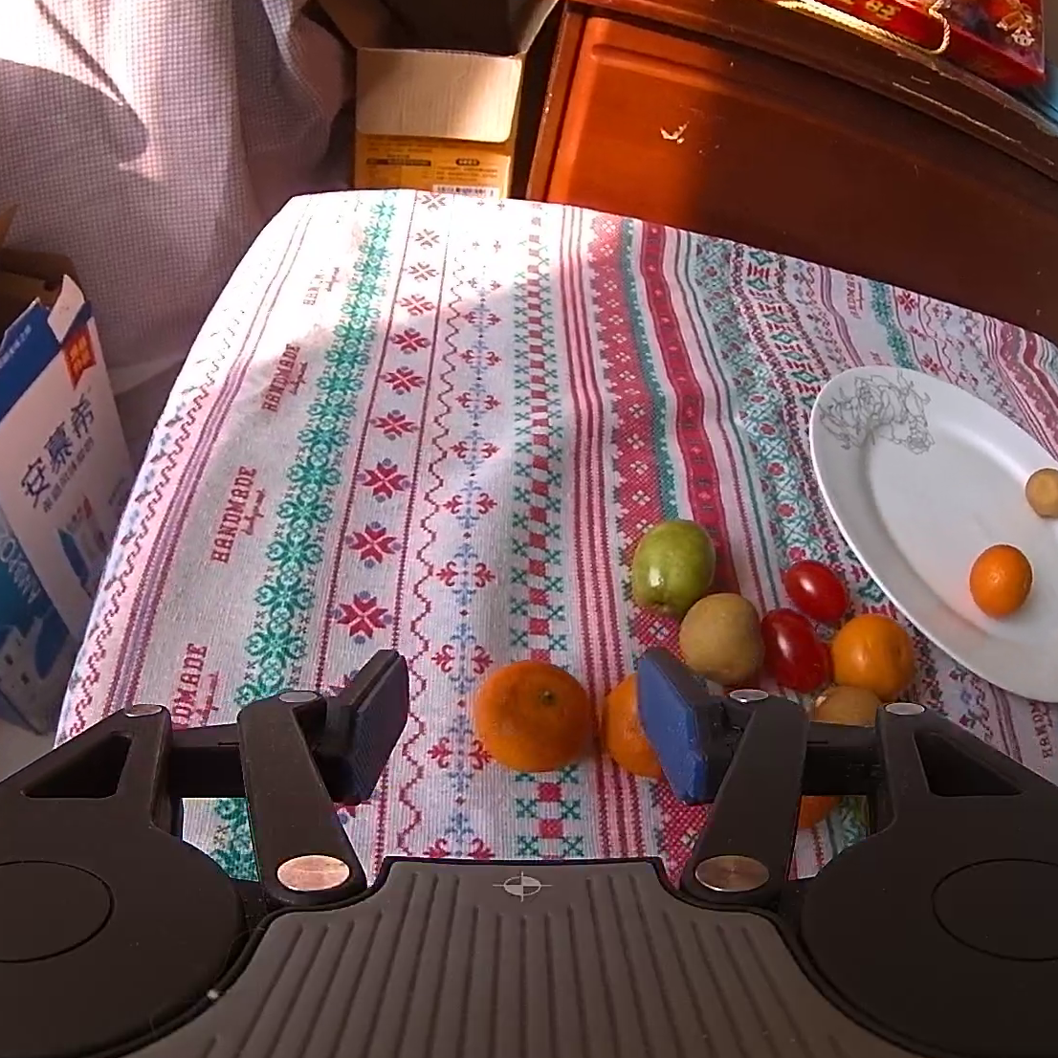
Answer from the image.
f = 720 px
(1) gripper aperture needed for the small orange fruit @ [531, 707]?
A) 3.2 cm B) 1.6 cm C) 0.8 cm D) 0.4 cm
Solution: A
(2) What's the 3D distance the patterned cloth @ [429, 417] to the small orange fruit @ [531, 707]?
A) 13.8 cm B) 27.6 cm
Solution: A
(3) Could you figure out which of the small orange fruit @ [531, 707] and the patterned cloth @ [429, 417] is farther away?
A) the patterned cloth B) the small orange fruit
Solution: A
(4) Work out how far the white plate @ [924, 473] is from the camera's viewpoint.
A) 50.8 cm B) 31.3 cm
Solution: B
